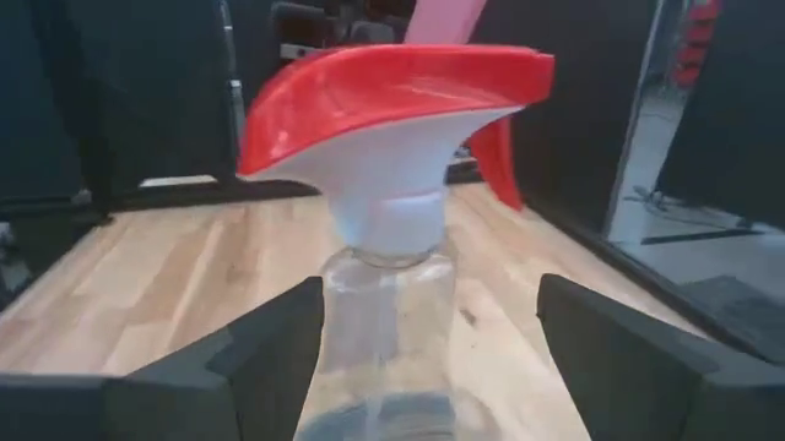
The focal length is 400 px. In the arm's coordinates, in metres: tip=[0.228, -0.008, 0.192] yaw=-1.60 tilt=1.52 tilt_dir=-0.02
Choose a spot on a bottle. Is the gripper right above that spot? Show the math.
Bottle: pixel (386, 221)
Where the gripper would land: below the picture
Error right in the picture ≈ -0.013 m
Error up in the picture ≈ 0.022 m
Picture right, in the arm's axes = (cos(yaw), sin(yaw)) = (cos(-1.60), sin(-1.60)) = (-0.029, -1.000)
Picture up, in the arm's axes = (-sin(yaw), cos(yaw)) = (1.000, -0.029)
Move = error right * picture right + error up * picture up = -0.013 * (-0.029, -1.000) + 0.022 * (1.000, -0.029) = (0.022, 0.012) m
Goal = tip + move = (0.228, -0.008) + (0.022, 0.012) = (0.250, 0.004) m
Distance to move = sqrt(0.022^2 + 0.012^2) = 0.025 m
Lined up (within 0.02 m)? 0.025 >= 0.02, so no
